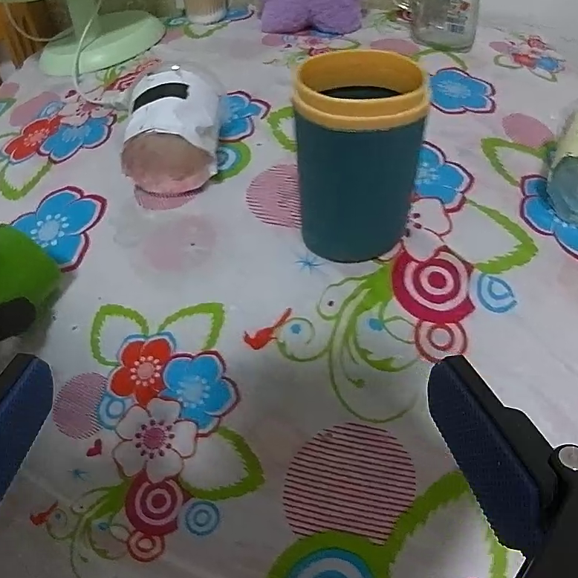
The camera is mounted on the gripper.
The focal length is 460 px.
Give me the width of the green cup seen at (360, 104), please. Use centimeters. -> 6
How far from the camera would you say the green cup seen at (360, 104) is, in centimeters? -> 18
